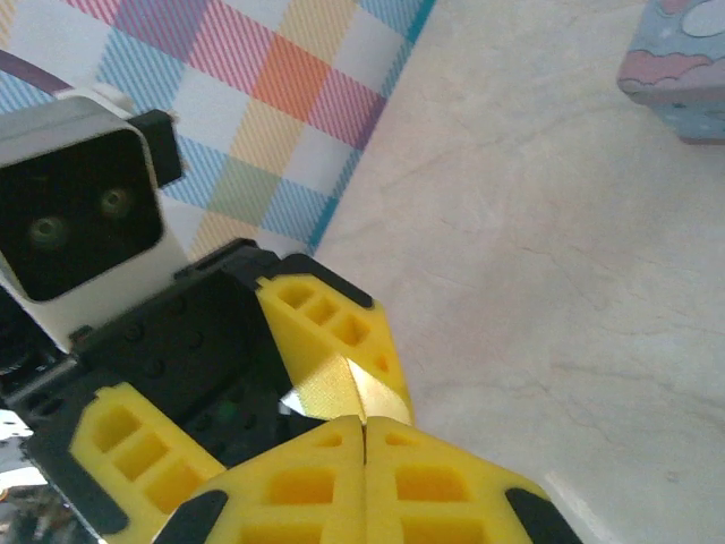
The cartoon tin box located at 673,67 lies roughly 25.1 cm from the fingertips.
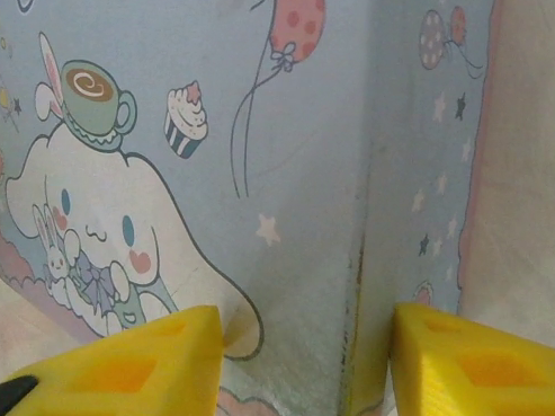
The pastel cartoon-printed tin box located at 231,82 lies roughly 5.2 cm from the fingertips.
